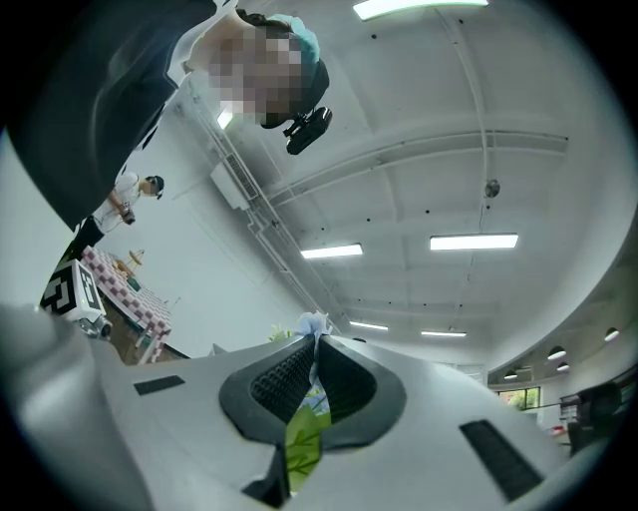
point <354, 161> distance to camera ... 6.1 feet
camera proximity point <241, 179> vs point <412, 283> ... point <241, 179>
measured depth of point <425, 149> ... 4.7 feet
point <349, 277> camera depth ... 14.6 feet
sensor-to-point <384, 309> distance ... 15.8 feet
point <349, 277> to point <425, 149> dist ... 11.9 feet
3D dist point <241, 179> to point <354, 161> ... 6.4 feet
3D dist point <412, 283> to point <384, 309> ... 5.4 feet
